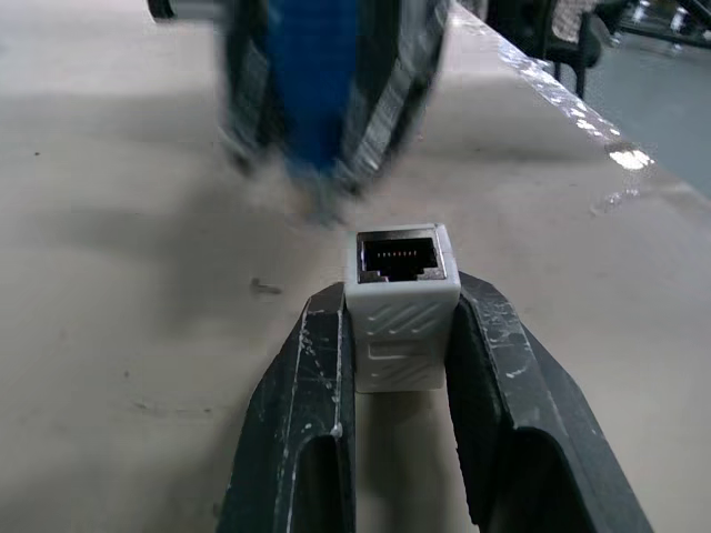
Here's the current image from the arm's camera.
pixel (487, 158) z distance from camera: 16.8 centimetres
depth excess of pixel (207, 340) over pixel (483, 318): 2.6 centimetres
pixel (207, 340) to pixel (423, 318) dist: 5.1 centimetres
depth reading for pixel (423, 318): 7.9 centimetres
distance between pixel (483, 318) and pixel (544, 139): 14.2 centimetres
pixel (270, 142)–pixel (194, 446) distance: 5.8 centimetres
